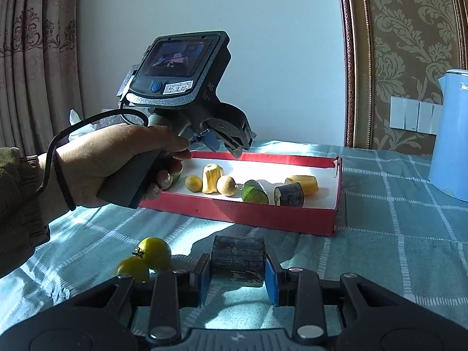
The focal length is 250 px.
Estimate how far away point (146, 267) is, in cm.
21.8
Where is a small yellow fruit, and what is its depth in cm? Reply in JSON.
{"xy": [227, 186], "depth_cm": 36.9}
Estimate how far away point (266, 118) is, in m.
0.802
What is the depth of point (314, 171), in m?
0.422
